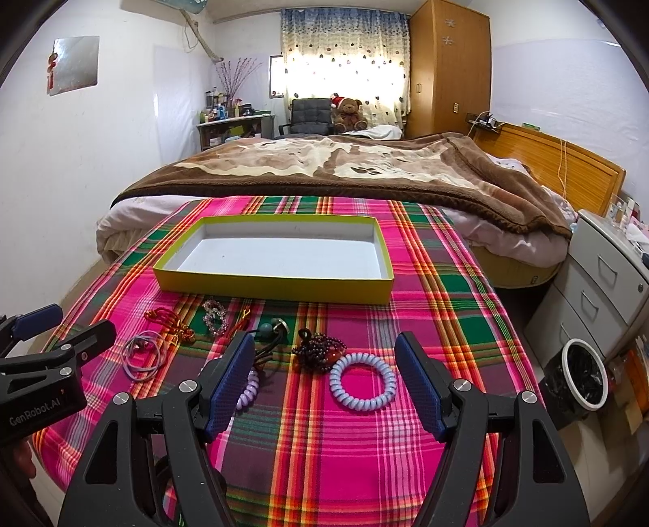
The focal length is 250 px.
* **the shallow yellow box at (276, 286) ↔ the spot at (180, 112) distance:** 238.9 centimeters
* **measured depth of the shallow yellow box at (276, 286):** 24.6 centimeters
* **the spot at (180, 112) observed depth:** 165.0 centimeters
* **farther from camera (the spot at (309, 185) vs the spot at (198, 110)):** the spot at (198, 110)
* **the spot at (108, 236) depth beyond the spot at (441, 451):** 49.4 centimeters
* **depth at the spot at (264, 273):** 29.4 centimeters
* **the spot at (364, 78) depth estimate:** 201.3 centimeters
